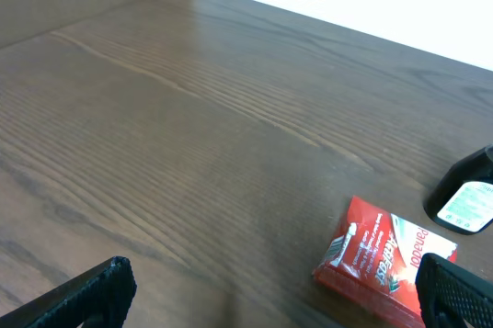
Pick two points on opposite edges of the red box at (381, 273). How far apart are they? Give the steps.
Actual size: about 7.2 cm
Edges: (365, 307), (406, 221)
Size in pixels = sqrt((406 - 365)^2 + (307 - 221)^2) = 95 px
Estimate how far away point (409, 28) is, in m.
0.526
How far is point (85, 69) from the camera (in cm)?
39.6
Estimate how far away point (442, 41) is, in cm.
51.5
